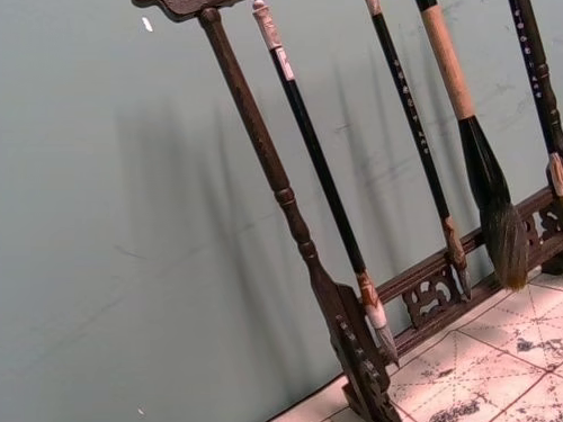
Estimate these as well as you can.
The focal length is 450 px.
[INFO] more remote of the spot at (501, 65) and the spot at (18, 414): the spot at (501, 65)
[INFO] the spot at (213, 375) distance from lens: 376 millimeters
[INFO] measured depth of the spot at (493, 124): 465 millimeters
